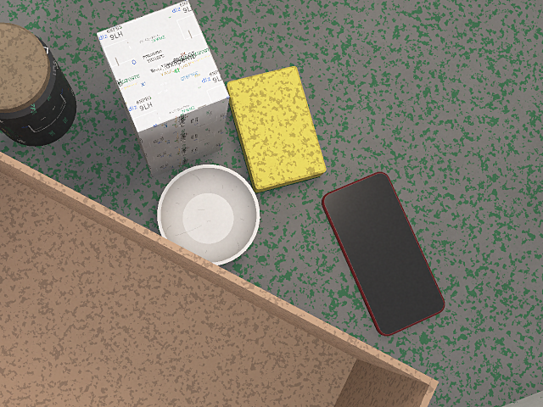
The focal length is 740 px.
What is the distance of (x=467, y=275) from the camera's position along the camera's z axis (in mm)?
722

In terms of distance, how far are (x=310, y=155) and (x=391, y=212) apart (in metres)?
0.10

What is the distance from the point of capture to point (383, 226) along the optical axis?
0.71 metres

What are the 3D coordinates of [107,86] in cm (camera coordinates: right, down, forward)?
(-15.8, -11.2, 70.9)

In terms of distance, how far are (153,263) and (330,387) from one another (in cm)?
20.3

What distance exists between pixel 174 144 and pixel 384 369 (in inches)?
9.81

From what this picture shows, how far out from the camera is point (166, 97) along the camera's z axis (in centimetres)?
51.8

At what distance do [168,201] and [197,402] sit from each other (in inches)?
7.35

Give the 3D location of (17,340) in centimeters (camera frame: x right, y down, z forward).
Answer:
(-23.1, 12.4, 66.8)

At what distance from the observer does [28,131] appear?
0.63 meters

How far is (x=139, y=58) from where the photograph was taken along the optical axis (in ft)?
1.71

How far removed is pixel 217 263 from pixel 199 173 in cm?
8.6

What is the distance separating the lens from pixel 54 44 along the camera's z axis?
709mm

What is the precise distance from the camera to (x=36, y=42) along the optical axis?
574mm

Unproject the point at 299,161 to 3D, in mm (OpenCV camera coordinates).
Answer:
(26, -39, 687)

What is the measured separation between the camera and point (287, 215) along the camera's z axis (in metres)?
0.71

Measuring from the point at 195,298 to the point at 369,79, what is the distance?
0.28 meters

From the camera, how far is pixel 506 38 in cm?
75.9
